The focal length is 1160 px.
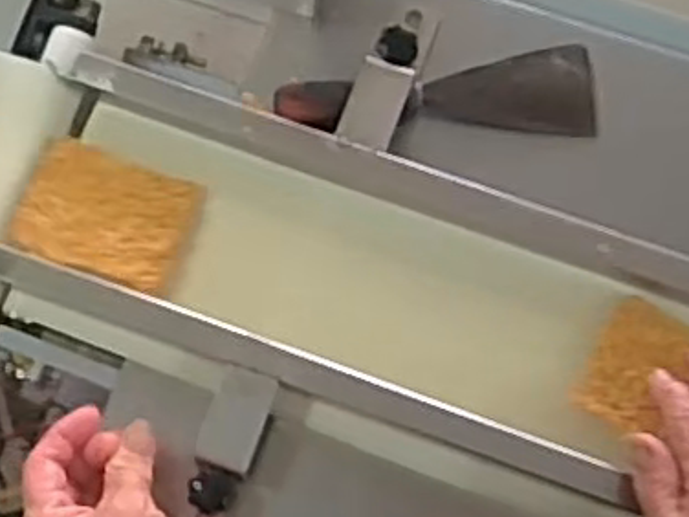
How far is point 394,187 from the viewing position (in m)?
0.642

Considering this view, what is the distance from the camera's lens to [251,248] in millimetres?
658

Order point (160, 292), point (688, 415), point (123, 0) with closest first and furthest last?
point (688, 415) → point (160, 292) → point (123, 0)

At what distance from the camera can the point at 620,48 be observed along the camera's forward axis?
2.212ft

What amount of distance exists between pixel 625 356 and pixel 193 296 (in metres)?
0.240

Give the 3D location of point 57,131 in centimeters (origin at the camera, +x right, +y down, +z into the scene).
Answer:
(-17.0, -7.6, 68.1)

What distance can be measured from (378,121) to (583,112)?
114 mm

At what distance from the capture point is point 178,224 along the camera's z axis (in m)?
0.646

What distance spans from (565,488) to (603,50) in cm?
25.4

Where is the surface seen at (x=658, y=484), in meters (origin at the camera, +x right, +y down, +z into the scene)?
(0.149, 0.108, 0.563)

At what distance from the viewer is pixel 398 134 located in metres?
0.677

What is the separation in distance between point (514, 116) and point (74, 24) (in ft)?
0.884

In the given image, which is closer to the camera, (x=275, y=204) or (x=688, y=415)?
(x=688, y=415)

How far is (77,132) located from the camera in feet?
2.246

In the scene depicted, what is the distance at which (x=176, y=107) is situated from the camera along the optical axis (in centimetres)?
65.9

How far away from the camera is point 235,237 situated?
66.0 cm

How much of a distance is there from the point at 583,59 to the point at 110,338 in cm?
31.2

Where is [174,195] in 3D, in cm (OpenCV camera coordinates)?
(-9.5, -3.6, 65.0)

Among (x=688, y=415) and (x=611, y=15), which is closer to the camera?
(x=688, y=415)

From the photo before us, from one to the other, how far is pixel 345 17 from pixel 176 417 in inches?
10.03

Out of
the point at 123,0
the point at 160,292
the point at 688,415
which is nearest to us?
the point at 688,415

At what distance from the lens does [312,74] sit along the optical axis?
2.229 feet

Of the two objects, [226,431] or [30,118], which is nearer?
[226,431]
